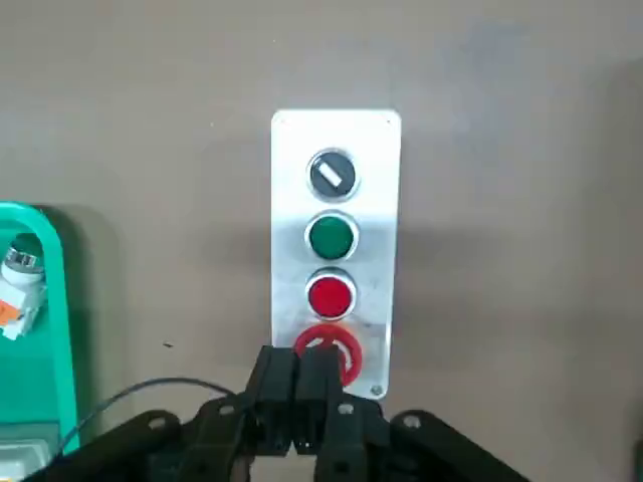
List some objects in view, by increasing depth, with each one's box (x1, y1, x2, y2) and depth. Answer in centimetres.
- silver button control panel: [271, 109, 401, 399], 20.4 cm
- green plastic bin: [0, 202, 77, 437], 33.1 cm

